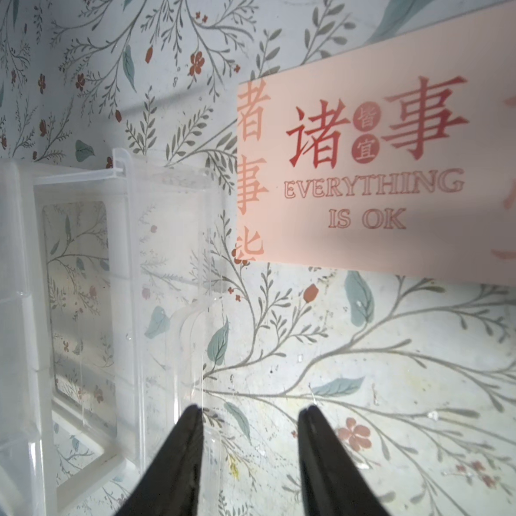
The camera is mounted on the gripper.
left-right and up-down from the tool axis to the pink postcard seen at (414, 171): right: 0.066 m; up: 0.063 m
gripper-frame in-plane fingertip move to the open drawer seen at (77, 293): left: 0.174 m; down: 0.069 m
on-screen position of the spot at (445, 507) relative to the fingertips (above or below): below
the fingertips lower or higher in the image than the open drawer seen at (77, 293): lower
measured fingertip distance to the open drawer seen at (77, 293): 0.256 m
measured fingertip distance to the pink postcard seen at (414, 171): 0.110 m
